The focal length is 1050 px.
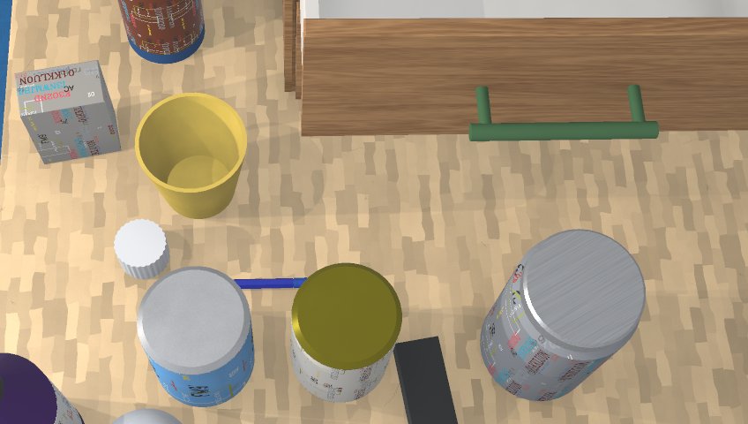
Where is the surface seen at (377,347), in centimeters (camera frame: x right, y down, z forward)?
(0.2, 8.9, 68.7)

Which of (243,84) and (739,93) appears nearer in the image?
(739,93)

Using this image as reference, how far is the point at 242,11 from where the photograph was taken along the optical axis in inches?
35.58

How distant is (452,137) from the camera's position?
2.865ft

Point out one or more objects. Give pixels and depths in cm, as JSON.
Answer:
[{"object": "jar", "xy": [562, 314], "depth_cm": 66.3}, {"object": "cup", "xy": [192, 152], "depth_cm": 84.0}]

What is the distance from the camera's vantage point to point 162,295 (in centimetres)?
68.9

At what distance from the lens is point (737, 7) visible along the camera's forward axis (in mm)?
743

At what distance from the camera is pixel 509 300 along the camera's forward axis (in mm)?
696

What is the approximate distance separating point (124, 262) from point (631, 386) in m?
0.396

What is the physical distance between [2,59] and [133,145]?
115.0cm

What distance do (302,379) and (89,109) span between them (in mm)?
253

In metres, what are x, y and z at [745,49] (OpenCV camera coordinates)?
(0.222, -0.097, 0.626)

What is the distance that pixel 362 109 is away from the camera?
0.671 m

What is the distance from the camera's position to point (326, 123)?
2.254ft

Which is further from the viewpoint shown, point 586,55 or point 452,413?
point 452,413

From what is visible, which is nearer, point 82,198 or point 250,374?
point 250,374

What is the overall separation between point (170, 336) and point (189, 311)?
0.020 meters

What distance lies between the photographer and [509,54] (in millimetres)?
617
